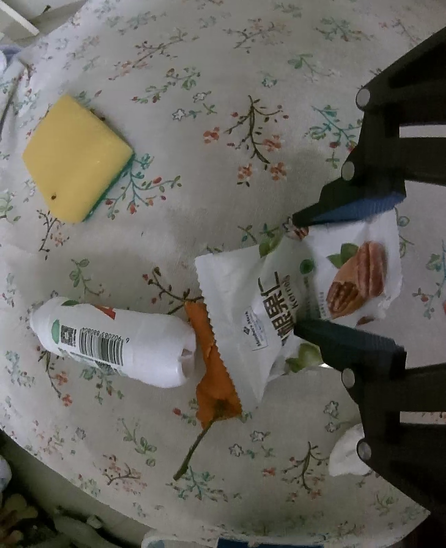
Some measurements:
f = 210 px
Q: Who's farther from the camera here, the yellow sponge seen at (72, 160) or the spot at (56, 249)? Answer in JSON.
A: {"result": "spot at (56, 249)"}
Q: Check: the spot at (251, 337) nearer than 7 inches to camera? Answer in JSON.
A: {"result": true}
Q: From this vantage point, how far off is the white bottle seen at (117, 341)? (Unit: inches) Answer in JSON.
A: {"result_in": 4.0}
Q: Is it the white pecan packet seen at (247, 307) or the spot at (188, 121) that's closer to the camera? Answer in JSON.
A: {"result": "white pecan packet seen at (247, 307)"}
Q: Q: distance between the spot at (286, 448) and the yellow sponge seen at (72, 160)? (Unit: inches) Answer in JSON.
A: {"result_in": 8.6}
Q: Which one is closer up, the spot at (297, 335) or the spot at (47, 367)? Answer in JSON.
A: {"result": "spot at (297, 335)"}
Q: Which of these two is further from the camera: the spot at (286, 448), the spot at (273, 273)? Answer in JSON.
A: {"result": "spot at (286, 448)"}
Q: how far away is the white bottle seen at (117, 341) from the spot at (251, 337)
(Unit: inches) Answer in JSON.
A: {"result_in": 2.5}
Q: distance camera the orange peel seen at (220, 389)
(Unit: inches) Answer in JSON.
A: {"result_in": 4.3}
